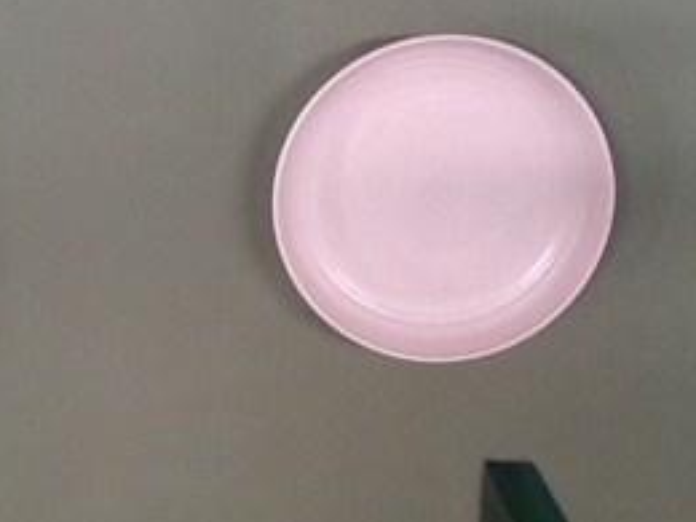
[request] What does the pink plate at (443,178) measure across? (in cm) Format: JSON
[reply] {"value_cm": 20}
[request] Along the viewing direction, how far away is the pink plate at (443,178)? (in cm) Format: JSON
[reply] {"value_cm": 62}
